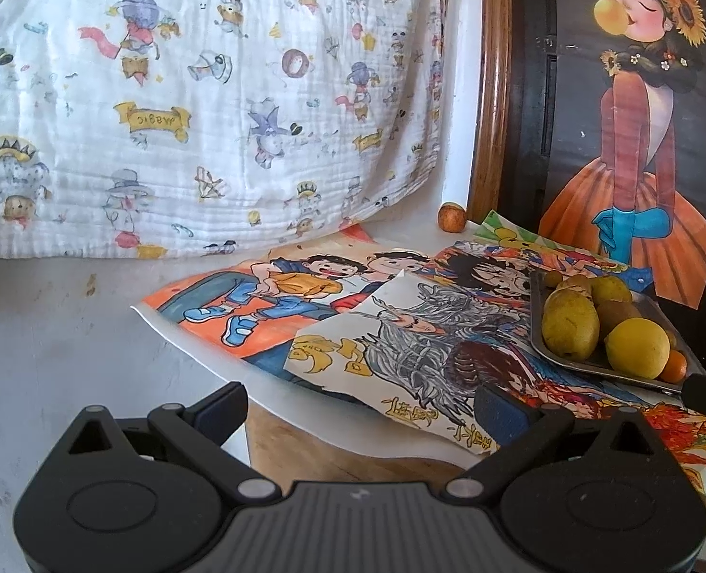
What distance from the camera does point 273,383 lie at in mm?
209

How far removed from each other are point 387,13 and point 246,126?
0.312 metres

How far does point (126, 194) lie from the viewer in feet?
0.786

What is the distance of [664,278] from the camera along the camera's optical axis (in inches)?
29.05

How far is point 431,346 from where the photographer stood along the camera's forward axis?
264 millimetres

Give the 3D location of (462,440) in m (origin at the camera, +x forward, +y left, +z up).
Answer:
(0.152, -0.052, -0.073)

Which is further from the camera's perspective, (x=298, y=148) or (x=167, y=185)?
(x=298, y=148)

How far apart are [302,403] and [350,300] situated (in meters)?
0.163

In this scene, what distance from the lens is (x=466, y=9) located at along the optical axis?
0.663 metres

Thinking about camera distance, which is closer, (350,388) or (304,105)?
(350,388)

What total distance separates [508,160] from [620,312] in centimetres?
80.0

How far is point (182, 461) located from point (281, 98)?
0.354 metres

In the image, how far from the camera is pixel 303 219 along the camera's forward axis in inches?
16.22

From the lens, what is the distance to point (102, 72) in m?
0.183

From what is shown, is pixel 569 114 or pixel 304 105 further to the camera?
pixel 569 114

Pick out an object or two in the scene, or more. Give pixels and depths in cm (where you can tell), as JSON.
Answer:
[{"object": "white table", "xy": [47, 331]}, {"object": "patterned white cloth", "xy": [190, 111], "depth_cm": 25.9}]

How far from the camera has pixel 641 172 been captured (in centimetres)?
71.0

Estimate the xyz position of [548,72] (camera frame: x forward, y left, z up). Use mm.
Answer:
(777, -558, 628)
